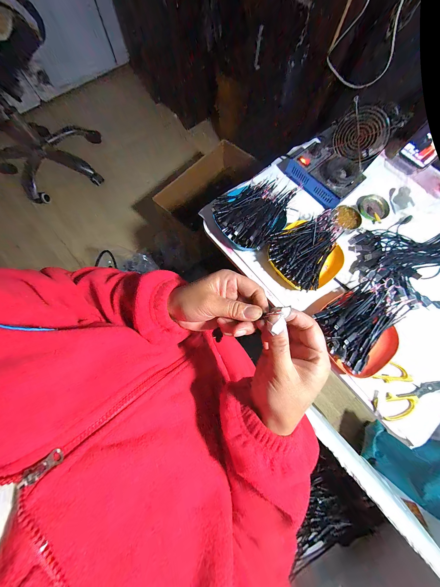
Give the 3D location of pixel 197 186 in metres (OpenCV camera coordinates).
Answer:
(-0.113, -0.530, 0.954)

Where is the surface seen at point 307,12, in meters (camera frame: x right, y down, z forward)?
(0.220, -0.706, 0.483)

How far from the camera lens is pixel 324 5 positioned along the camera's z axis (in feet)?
1.52

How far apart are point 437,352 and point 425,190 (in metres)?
0.38

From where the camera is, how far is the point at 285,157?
48.9cm

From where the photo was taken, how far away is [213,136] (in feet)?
3.49

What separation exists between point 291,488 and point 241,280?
216 millimetres

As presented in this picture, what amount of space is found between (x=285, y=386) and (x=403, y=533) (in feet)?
1.32

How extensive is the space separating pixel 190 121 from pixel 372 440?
1.60 metres

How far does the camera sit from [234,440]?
20.2cm

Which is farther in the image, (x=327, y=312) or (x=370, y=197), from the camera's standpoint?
(x=370, y=197)

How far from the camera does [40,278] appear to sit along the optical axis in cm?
24.5

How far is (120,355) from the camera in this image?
226 mm

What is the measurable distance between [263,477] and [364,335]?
283 millimetres

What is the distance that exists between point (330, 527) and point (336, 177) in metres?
0.77

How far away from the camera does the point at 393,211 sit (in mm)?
456

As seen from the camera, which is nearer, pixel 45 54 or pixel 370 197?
pixel 370 197

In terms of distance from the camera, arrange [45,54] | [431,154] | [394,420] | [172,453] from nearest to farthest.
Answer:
[172,453] → [394,420] → [431,154] → [45,54]

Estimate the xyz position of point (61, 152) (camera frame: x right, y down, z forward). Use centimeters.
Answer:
(-84.7, -74.9, 102.5)

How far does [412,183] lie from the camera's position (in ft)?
1.55

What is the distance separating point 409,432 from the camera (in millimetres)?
332

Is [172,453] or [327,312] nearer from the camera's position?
[172,453]

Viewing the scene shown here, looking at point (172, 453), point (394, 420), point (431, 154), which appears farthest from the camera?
point (431, 154)
